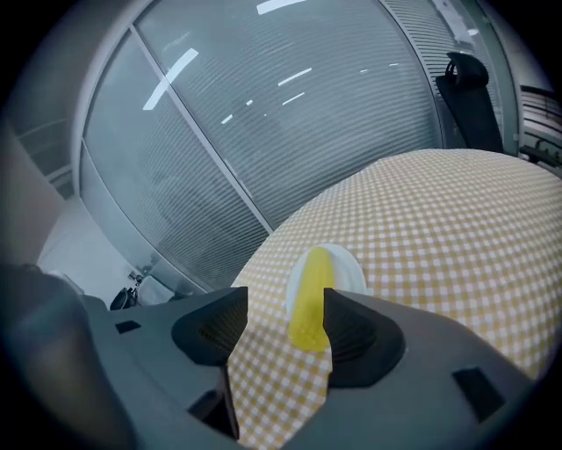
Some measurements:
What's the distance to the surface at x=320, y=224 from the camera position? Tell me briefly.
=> 33.4 cm or so.
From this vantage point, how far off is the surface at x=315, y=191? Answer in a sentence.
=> It's 59.6 cm away.
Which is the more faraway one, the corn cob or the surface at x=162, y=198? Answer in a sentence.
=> The surface at x=162, y=198 is further.
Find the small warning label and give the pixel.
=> I don't see the small warning label anywhere in the frame.
